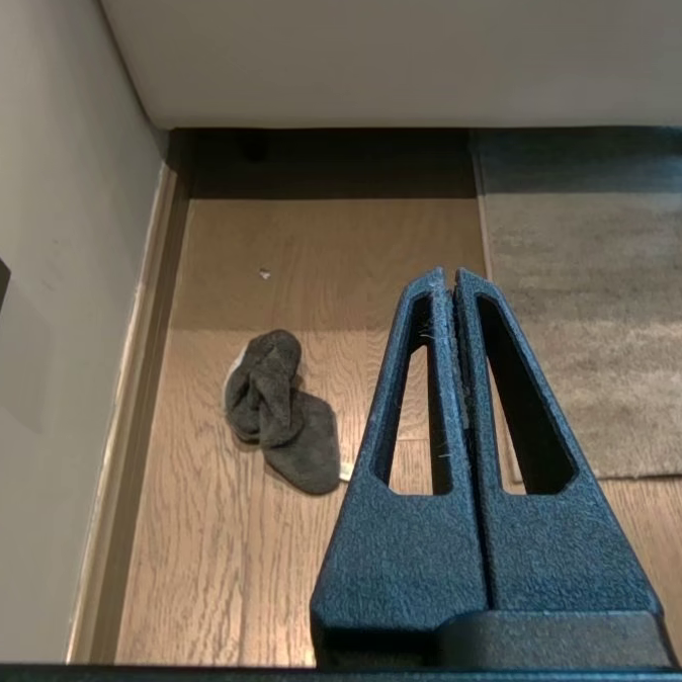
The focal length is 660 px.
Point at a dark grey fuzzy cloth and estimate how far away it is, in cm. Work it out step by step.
Position in the image: (282, 420)
Opposite edges: (247, 347), (318, 494)
Apparent size = √((318 - 247)² + (494 - 347)²) = 163 px
Real size ≈ 17.7 cm
Depth = focal length × real size / apparent size = 660 × 17.7 / 163 = 71.7 cm
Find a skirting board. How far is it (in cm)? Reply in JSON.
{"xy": [97, 609], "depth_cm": 60.5}
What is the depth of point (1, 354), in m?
0.47
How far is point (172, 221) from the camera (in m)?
0.85
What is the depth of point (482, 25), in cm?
66.8
